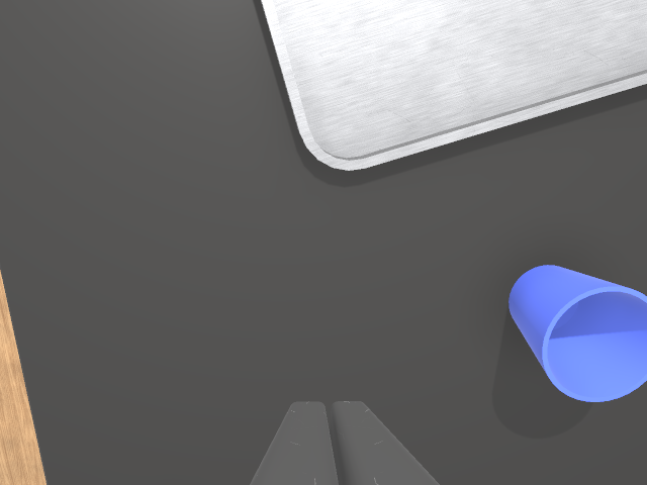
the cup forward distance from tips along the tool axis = 0.270 m
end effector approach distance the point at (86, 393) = 0.291 m
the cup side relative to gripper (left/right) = Right
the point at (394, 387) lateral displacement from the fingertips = 0.077 m to the right
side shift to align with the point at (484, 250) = 0.135 m to the right
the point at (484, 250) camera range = 0.414 m
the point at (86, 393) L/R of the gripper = Left
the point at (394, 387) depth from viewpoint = 0.439 m
